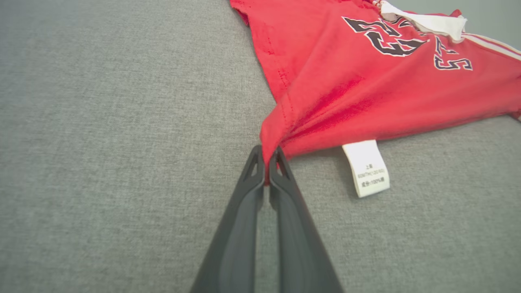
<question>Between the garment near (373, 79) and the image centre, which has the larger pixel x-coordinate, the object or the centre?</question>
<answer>The object.</answer>
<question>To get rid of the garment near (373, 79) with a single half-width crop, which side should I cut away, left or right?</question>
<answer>Right.</answer>
